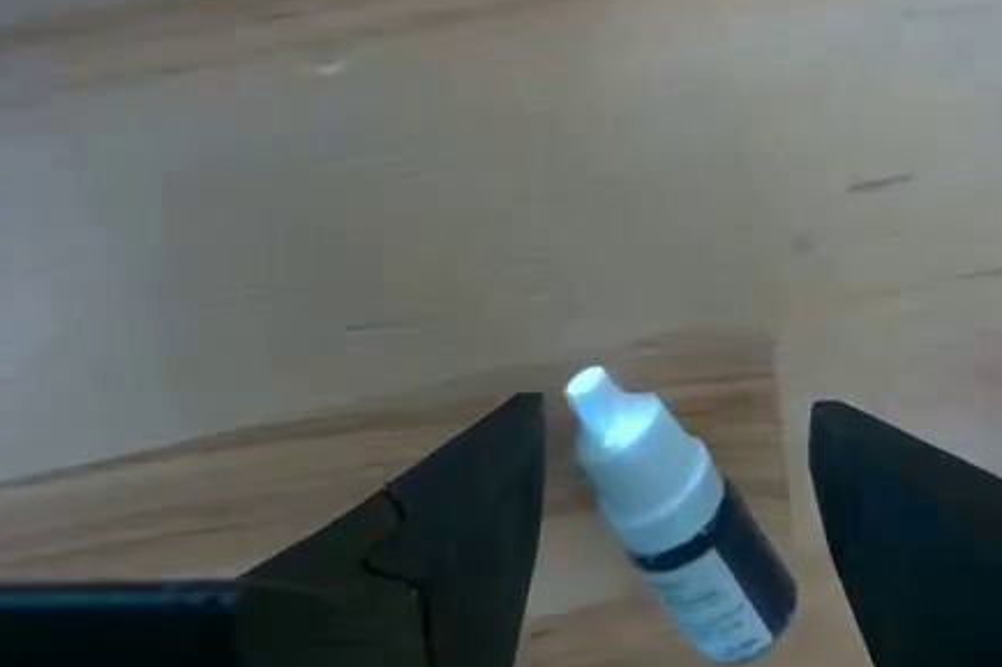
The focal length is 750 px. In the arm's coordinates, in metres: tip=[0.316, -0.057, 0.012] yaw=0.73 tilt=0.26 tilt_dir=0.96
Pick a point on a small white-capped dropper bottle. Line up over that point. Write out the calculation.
Small white-capped dropper bottle: pixel (673, 529)
Spot straight below the gripper: (680, 427)
Offset right in the image ≈ -0.004 m
Offset up in the image ≈ -0.009 m
Image right, in the arm's axes = (cos(yaw), sin(yaw)) = (cos(0.73), sin(0.73)) = (0.745, 0.667)
Image up, in the arm's axes = (-sin(yaw), cos(yaw)) = (-0.667, 0.745)
Move = offset right * image right + offset up * image up = -0.004 * (0.745, 0.667) + (-0.009) * (-0.667, 0.745) = (0.003, -0.009) m
New position = tip + move = (0.316, -0.057) + (0.003, -0.009) = (0.319, -0.066) m
Length of the move = sqrt(0.003^2 + (-0.009)^2) = 0.009 m
Lined up before moving (within 0.02 m)? 0.009 < 0.02, so yes
